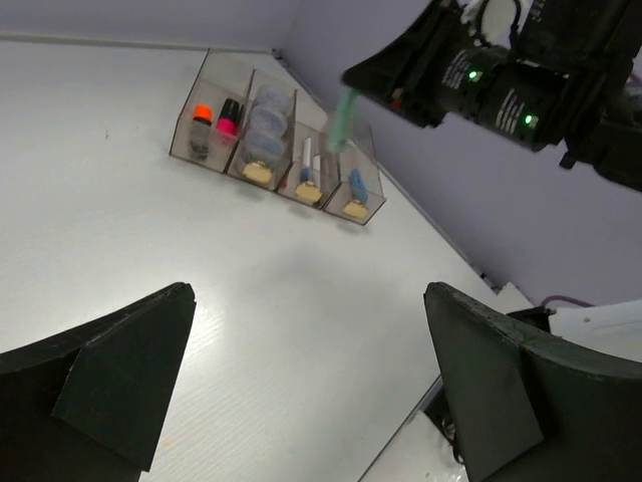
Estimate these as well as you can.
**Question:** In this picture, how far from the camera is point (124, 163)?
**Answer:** ~0.49m

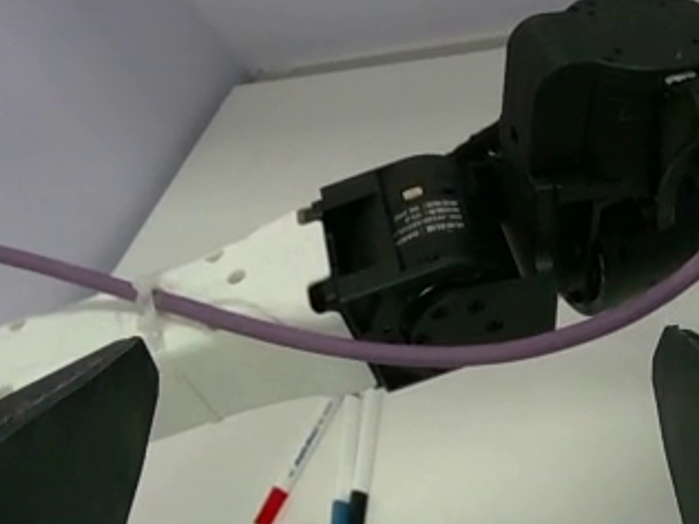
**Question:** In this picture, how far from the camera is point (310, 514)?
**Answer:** ~0.63m

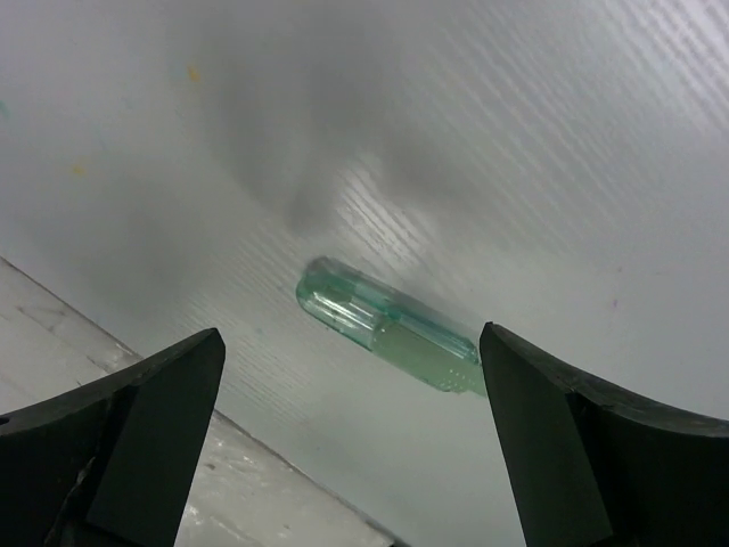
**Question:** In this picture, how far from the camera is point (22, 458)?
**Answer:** ~0.06m

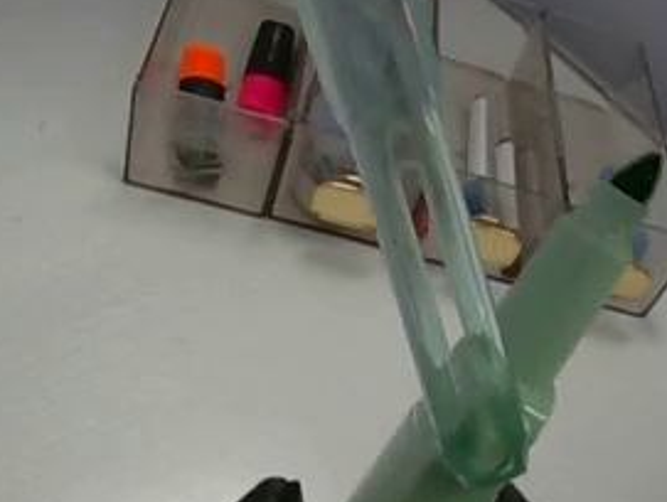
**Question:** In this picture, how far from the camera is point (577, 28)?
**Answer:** ~0.71m

